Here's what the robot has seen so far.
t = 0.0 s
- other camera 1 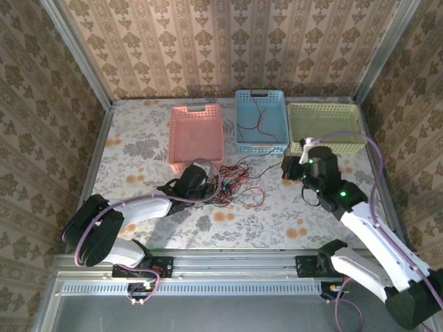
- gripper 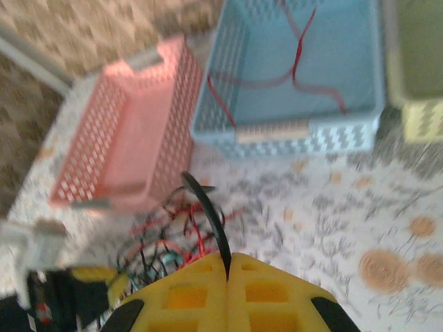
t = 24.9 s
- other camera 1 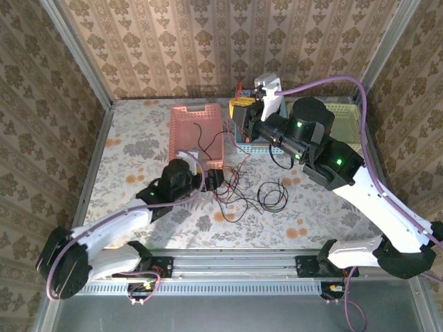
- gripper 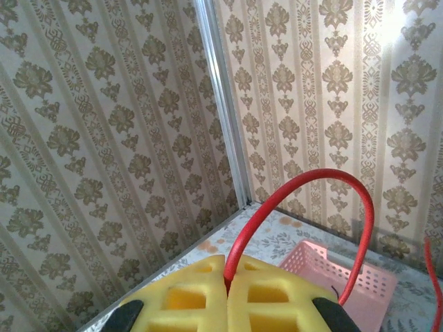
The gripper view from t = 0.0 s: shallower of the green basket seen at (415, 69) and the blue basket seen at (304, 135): blue basket
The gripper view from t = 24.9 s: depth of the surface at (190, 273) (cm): 7.6
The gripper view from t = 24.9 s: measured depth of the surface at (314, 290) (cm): 6.6
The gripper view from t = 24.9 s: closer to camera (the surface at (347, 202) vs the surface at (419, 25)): surface at (419, 25)
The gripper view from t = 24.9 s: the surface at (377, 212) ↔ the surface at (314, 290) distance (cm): 68.6
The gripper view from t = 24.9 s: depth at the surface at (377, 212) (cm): 65.0
